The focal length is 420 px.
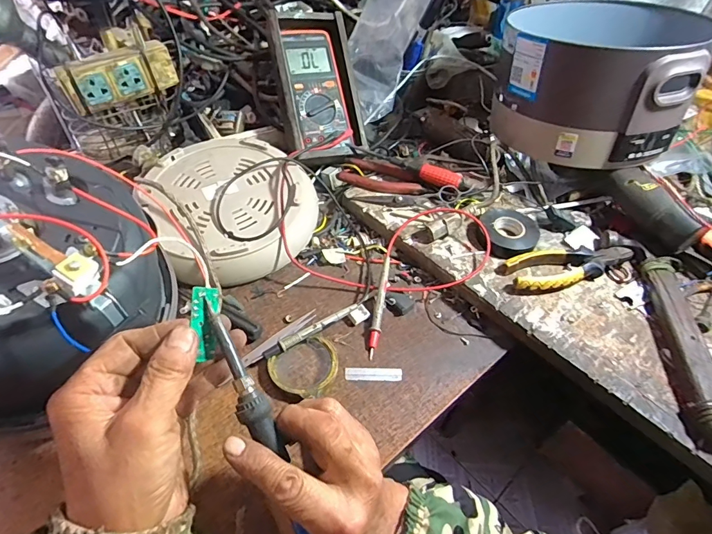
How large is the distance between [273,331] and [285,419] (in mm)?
191

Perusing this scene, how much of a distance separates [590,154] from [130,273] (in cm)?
51.9

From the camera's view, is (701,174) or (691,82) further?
(701,174)

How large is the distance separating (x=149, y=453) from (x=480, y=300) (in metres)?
0.351

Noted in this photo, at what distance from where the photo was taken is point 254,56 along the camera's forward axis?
0.632m

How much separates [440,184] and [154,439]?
0.441 metres

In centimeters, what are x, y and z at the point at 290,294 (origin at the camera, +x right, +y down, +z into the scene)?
(-7.5, 3.1, 48.2)

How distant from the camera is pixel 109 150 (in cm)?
61.4

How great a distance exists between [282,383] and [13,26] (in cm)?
50.3

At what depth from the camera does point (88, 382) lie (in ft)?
0.786

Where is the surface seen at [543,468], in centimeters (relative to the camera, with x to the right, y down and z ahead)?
(49.2, 52.9, 108.9)

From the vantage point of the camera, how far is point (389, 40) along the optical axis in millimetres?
635

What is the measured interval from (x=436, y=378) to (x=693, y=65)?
0.436 meters

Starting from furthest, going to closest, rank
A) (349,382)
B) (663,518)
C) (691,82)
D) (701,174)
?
(663,518) → (701,174) → (691,82) → (349,382)

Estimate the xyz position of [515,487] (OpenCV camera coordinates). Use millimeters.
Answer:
(426, 587, 1107)

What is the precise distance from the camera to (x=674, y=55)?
1.426 feet

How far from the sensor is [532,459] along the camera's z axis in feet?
3.607

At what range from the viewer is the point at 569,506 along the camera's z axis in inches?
41.60

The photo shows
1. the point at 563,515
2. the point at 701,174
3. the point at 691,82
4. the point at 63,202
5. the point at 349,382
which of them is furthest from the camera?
the point at 563,515

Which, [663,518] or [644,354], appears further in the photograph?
[663,518]

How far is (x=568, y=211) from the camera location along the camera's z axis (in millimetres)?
570

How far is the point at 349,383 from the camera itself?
41.6 centimetres

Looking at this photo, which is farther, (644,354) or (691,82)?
(691,82)
